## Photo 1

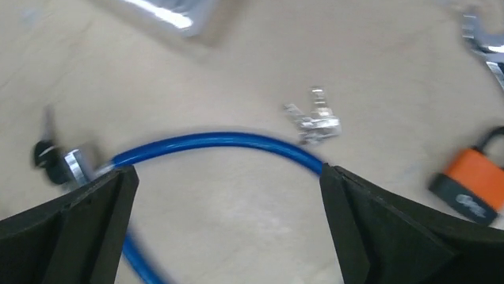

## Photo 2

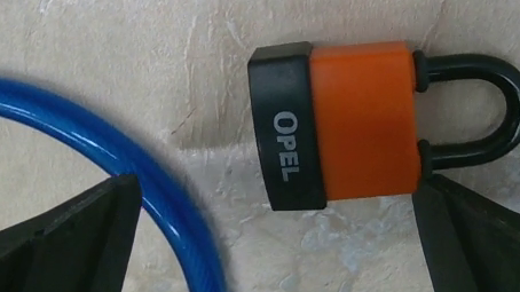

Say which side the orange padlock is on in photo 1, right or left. right
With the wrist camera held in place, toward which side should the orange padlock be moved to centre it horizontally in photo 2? left
